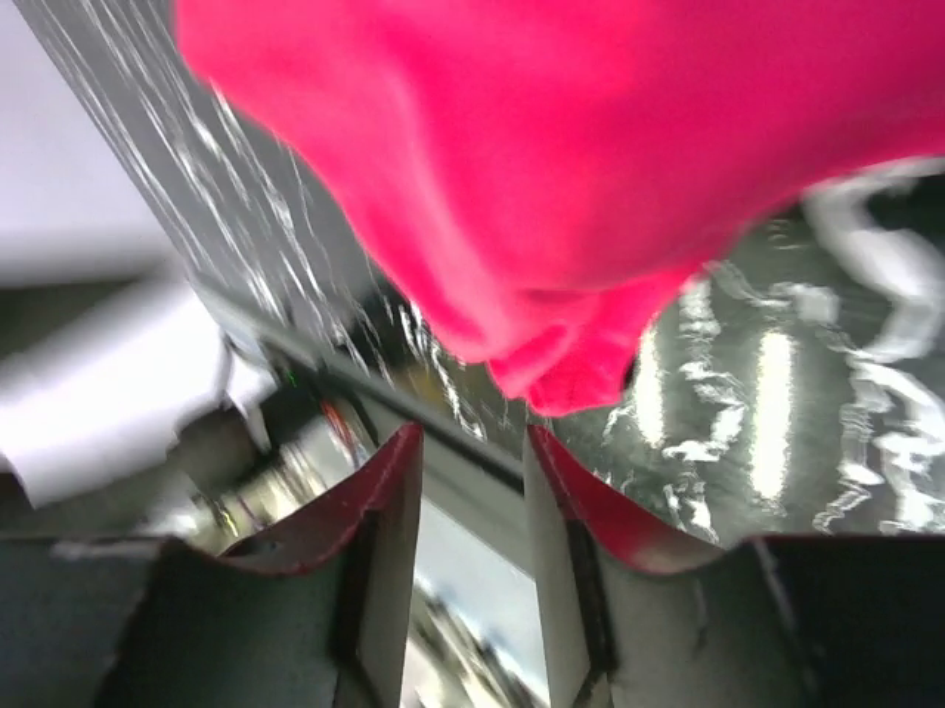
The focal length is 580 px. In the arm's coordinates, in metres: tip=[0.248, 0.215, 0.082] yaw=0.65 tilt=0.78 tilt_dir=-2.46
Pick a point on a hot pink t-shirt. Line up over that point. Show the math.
Hot pink t-shirt: at (539, 162)
Going straight down, the gripper lands at: (620, 305)
Error right in the picture ≈ -0.016 m
Error up in the picture ≈ 0.055 m
Picture right, in the arm's axes = (cos(yaw), sin(yaw)) = (cos(0.65), sin(0.65)) = (0.796, 0.605)
Picture up, in the arm's axes = (-sin(yaw), cos(yaw)) = (-0.605, 0.796)
Move = error right × picture right + error up × picture up = -0.016 × (0.796, 0.605) + 0.055 × (-0.605, 0.796) = (-0.046, 0.034) m
Target = tip + move = (0.248, 0.215) + (-0.046, 0.034) = (0.202, 0.249) m
Distance to move = √((-0.046)² + 0.034²) = 0.057 m
Lined up before moving (within 0.02 m)? 0.057 ≥ 0.02, so no
